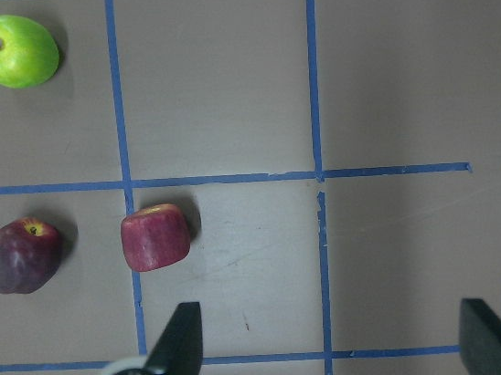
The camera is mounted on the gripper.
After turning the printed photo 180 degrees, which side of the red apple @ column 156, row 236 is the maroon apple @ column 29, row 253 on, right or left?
right
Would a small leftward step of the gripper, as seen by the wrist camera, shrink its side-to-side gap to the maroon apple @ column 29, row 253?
yes
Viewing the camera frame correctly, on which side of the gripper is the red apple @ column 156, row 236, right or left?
left
